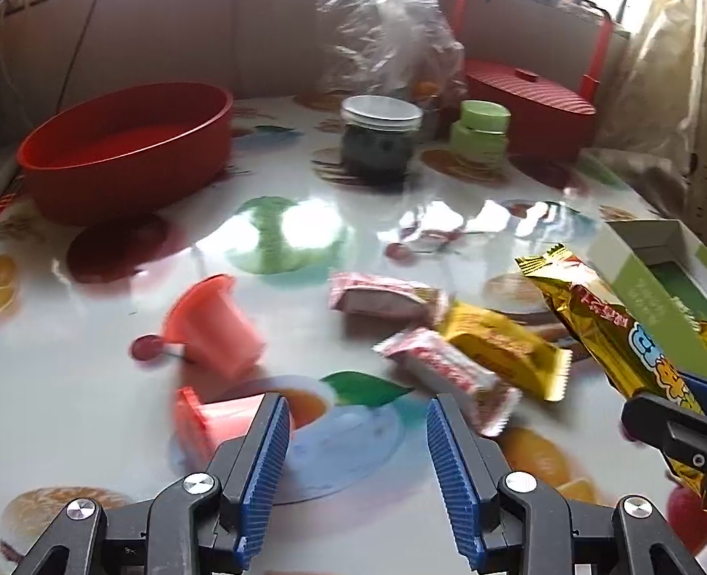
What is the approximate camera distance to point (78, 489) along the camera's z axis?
0.458ft

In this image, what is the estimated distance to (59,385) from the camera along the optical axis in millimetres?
176

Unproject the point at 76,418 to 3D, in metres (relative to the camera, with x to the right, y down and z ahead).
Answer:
(-0.143, 0.066, 0.166)

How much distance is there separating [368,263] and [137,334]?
0.154 metres

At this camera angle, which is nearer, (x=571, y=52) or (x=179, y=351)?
(x=179, y=351)

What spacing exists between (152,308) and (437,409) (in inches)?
7.35

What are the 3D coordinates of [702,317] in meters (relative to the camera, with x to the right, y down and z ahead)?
(0.316, 0.024, 0.267)

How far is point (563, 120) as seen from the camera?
0.416 metres

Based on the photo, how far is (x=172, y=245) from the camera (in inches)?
10.48

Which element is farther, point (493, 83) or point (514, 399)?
point (493, 83)

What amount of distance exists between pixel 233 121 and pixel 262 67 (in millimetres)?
122

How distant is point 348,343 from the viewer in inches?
8.74

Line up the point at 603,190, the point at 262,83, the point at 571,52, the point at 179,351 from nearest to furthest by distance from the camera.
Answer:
the point at 179,351 → the point at 603,190 → the point at 262,83 → the point at 571,52

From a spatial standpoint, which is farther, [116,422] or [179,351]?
[179,351]

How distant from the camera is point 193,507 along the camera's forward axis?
0.067m

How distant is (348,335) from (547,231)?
21.6cm

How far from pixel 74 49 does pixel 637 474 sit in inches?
28.16

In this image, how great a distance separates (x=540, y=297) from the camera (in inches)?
10.46

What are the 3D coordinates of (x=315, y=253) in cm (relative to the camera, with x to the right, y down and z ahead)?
(-2.5, -2.3, 27.3)

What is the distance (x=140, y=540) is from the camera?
59mm

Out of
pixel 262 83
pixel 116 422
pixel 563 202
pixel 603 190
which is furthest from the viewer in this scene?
pixel 262 83

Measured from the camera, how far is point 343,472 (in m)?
0.168

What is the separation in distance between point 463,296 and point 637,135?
739 millimetres
